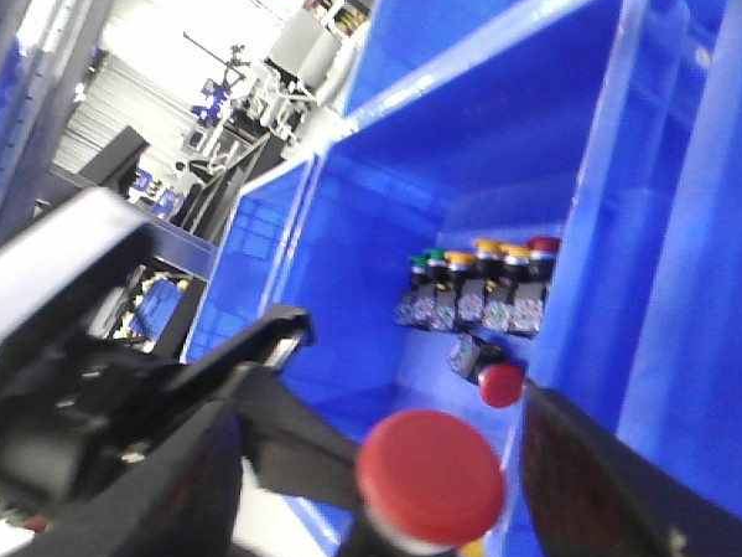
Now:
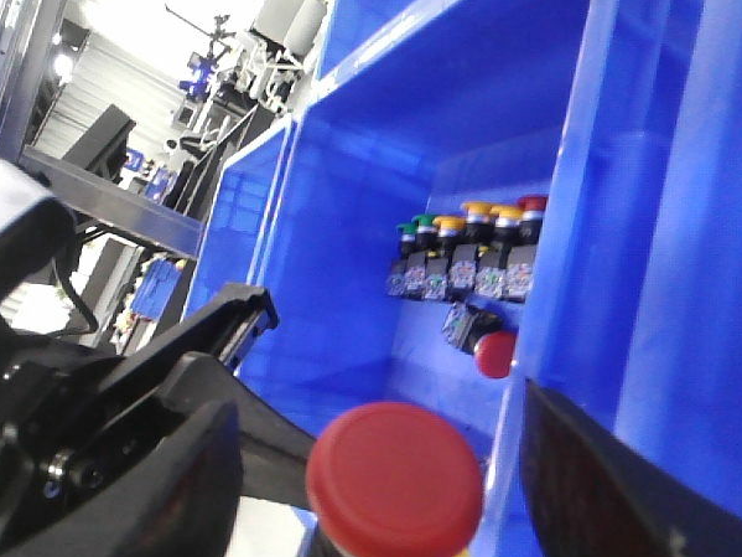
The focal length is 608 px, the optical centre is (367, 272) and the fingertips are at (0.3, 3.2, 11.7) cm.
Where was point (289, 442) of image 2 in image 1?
[331, 443]
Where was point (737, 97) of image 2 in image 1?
[731, 165]
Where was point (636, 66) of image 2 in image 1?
[643, 130]
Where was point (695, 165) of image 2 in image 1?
[692, 221]
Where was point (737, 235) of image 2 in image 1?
[727, 279]
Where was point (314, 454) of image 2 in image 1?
[367, 447]
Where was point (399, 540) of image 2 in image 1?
[437, 520]
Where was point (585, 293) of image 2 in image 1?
[591, 329]
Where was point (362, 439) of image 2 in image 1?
[407, 437]
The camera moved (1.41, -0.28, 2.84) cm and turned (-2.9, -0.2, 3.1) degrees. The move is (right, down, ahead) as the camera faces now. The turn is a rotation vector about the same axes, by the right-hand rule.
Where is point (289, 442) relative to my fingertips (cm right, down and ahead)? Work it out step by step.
Match in image 1: (331, 443)
Lens distortion: small
Corrected for the turn = (331, 443) rotated by (2.9, 0.2, -3.1) degrees = (342, 412)
Parallax in x = 342 - 289 = 53 px
Pixels from centre = 342 - 367 = -25 px
Depth = (focal length × move right - pixels from centre × move ahead) / parallax = (608 × 1.41 - (-25) × 2.84) / 53 = (857.28 - (-71)) / 53 = 928.28 / 53 = 17.5 cm
Right of the camera = (x - centre x) × depth / focal length = (289 - 367) × 17.5 / 608 = -2.2 cm
Down from the camera = (y - centre y) × depth / focal length = (442 - 272) × 17.5 / 608 = 4.9 cm
From the fingertips = (right, down, depth) - fingertips = (-2.2, 4.9, 17.5) - (0.3, 3.2, 11.7) = (-2.5, 1.7, 5.8) cm
Would the fingertips close on that exact spot? no
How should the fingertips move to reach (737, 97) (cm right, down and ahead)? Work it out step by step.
Match in image 1: (731, 165)
Lens distortion: small
Corrected for the turn = (731, 165) rotated by (2.9, 0.2, -3.1) degrees = (731, 113)
Parallax in y = 113 - 97 = 16 px
Pixels from centre = 113 - 272 = -159 px
Depth = (focal length × move down - pixels from centre × move ahead) / parallax = (608 × (-0.28) - (-159) × 2.84) / 16 = (-170.24 - (-451.56)) / 16 = 281.32 / 16 = 17.6 cm
Right of the camera = (x - centre x) × depth / focal length = (737 - 367) × 17.6 / 608 = 10.7 cm
Down from the camera = (y - centre y) × depth / focal length = (97 - 272) × 17.6 / 608 = -5.1 cm
From the fingertips = (right, down, depth) - fingertips = (10.7, -5.1, 17.6) - (0.3, 3.2, 11.7) = (10.4, -8.3, 5.9) cm
Would the fingertips close on that exact spot? no
